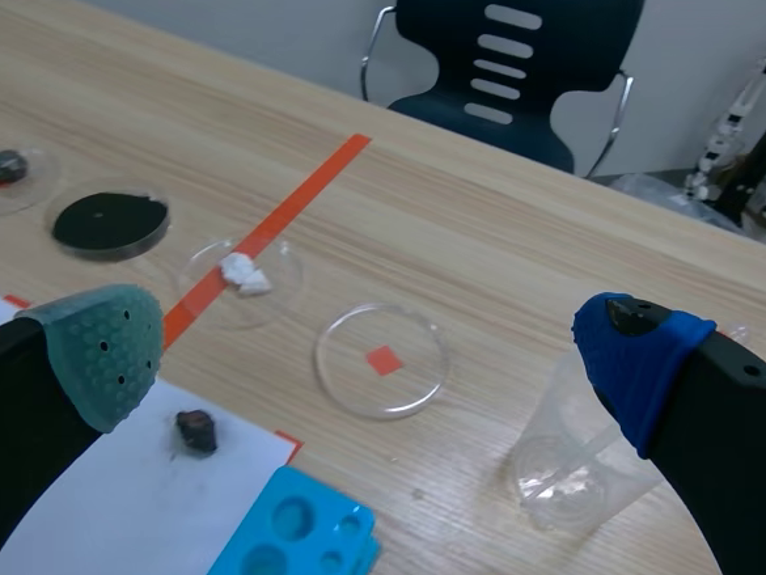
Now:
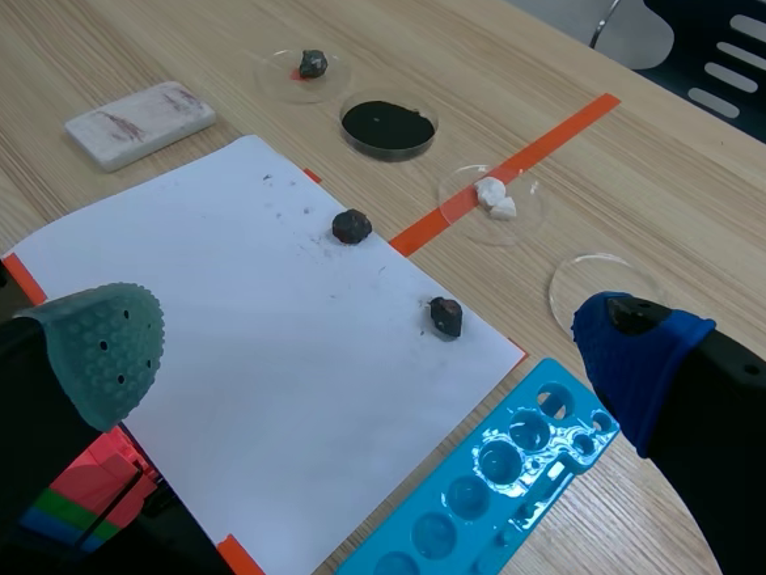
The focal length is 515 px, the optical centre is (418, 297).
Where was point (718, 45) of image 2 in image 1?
[475, 62]
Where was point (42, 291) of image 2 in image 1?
out of view
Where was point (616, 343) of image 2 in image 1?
on the gripper
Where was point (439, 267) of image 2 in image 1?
[187, 371]
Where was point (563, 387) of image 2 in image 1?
[303, 497]
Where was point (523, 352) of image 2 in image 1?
[294, 444]
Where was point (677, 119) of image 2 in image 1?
[428, 146]
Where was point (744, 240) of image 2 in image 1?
[508, 252]
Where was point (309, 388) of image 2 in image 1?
out of view
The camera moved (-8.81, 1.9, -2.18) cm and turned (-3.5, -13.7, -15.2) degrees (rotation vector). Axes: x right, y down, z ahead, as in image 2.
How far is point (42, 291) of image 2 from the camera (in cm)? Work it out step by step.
Match in image 1: out of view, so can't triangulate
Depth by eye ≈ 33.6 cm
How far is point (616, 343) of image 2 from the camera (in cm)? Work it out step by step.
Match in image 1: it moves with the camera, so can't triangulate
Depth by eye ≈ 10.1 cm
